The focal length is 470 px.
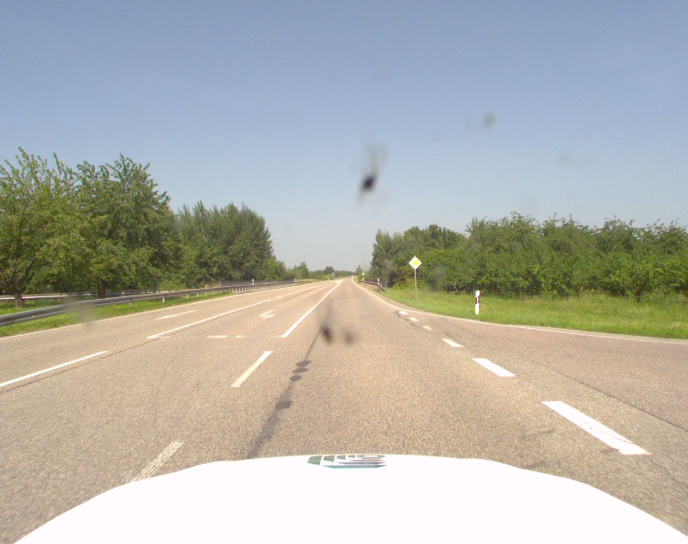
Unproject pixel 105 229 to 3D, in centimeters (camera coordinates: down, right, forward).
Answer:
(-277, -1587, 3139)

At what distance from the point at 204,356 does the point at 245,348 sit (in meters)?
1.14

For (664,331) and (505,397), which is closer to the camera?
(505,397)

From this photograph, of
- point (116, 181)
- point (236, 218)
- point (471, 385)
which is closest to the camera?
point (471, 385)

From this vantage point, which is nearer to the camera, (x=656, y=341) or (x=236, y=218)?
(x=656, y=341)

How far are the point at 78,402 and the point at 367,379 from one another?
3779 mm

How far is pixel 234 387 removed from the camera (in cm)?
654

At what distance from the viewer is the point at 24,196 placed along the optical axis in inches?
1002

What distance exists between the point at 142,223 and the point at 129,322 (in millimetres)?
19385

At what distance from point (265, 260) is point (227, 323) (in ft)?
213

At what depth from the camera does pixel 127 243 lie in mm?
32004

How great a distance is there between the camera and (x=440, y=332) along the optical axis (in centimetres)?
1294

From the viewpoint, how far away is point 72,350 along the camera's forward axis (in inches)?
394

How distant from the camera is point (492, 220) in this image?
6226 cm

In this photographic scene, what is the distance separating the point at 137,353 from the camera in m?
9.44

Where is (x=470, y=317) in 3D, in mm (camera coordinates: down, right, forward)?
(1631, 4569, 17195)

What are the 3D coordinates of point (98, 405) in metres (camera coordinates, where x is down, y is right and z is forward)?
(1.59, -2.97, 5.70)

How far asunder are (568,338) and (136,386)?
31.5 feet

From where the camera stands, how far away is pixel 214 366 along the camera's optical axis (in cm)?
811

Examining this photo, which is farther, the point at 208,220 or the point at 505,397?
the point at 208,220

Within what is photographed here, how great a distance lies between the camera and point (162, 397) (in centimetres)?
606

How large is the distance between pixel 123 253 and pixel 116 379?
2648 cm

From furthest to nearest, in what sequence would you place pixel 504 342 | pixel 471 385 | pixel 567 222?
pixel 567 222
pixel 504 342
pixel 471 385
